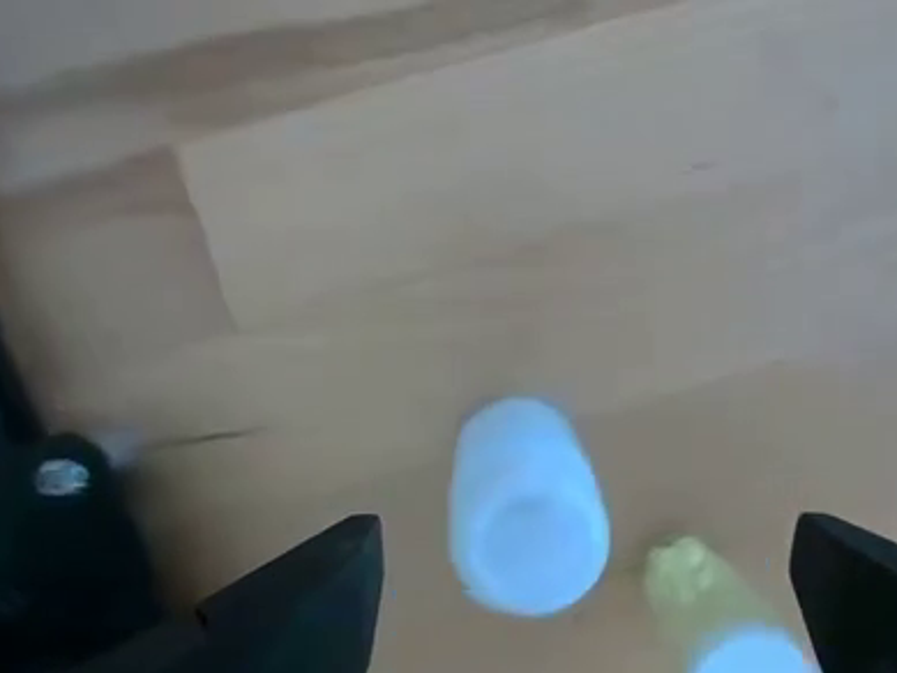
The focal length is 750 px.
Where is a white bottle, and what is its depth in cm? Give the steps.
Pixel: (531, 519)
Opposite edges: (450, 507), (605, 507)
Apparent span = 605 - 450 = 155 px
Actual span ≈ 3.2 cm
Distance from the camera = focal length * actual span / apparent span = 750 * 3.2 / 155 = 15.5 cm
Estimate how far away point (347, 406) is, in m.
0.20
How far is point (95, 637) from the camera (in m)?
0.19
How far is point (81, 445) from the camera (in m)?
0.18
